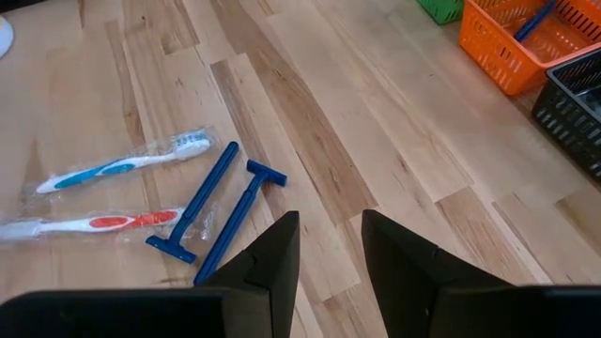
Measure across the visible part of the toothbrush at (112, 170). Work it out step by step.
True size ≈ 16.1 cm
Edge pixels: (44, 193), (208, 138)
Size in the image = √((208 - 44)² + (193 - 138)²) = 173 px
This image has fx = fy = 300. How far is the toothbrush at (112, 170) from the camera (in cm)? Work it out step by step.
Distance from the camera = focal length × true size / size in the image = 300 × 16.1 / 173 = 27.9 cm
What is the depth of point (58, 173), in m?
0.292
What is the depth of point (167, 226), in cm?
25.9
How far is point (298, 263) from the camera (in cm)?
9.4
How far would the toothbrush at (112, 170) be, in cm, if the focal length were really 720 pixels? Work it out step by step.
Distance from the camera = focal length × true size / size in the image = 720 × 16.1 / 173 = 67.0 cm
